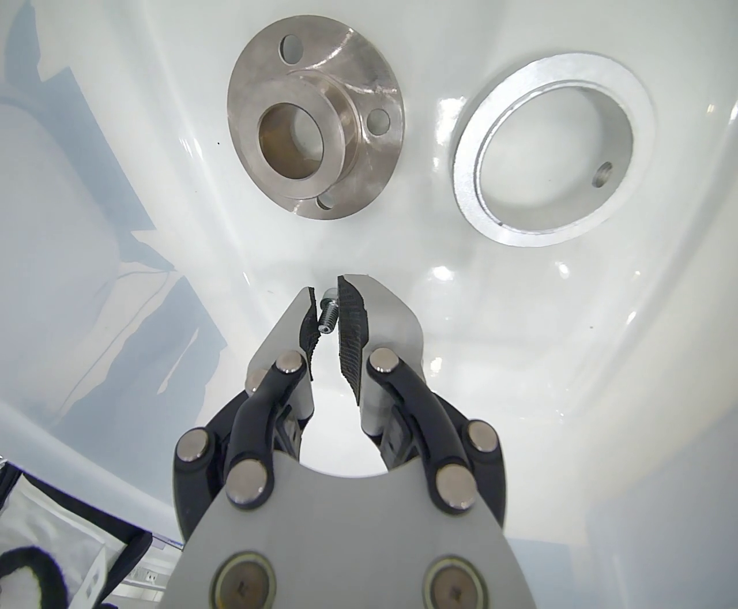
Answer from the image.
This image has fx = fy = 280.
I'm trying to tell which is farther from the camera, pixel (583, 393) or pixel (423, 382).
pixel (583, 393)
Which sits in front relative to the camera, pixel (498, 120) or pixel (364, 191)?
pixel (498, 120)
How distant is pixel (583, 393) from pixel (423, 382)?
11cm
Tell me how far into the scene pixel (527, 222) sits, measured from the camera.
8cm
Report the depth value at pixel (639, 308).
10cm
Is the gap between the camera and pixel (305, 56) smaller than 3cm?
nope
